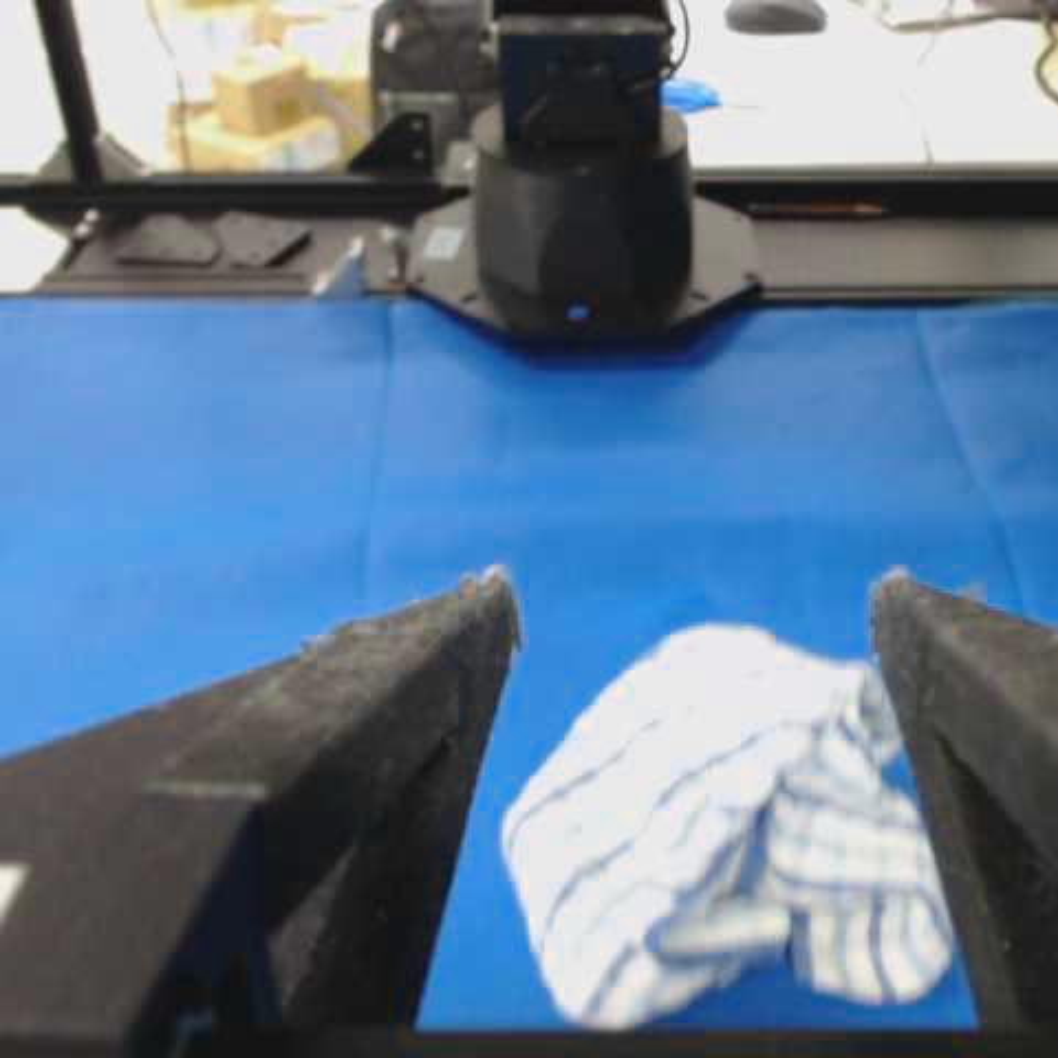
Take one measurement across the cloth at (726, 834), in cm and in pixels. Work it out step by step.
Actual size ≈ 12.2 cm
Edges: (518, 892), (892, 789)
Size in the image = √((892 - 518)² + (892 - 789)²) = 388 px
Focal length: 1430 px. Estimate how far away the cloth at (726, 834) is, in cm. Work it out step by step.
Distance from the camera = focal length · actual size / size in the image = 1430 · 12.2 / 388 = 45.0 cm
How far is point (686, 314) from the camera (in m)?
0.790
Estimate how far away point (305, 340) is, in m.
0.781
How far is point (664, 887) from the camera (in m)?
0.426
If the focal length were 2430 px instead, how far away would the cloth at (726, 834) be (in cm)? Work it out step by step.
Distance from the camera = focal length · actual size / size in the image = 2430 · 12.2 / 388 = 76.4 cm
